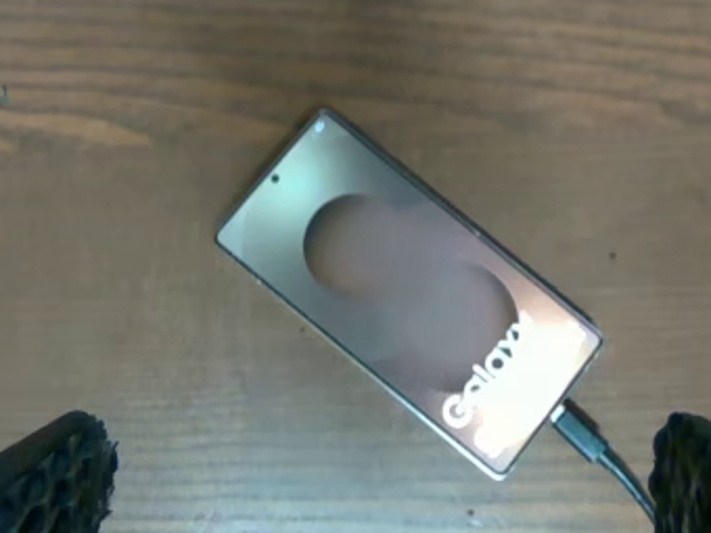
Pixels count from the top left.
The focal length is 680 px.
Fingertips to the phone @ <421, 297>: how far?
19.9cm.
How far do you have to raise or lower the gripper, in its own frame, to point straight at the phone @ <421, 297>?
8.9cm down.
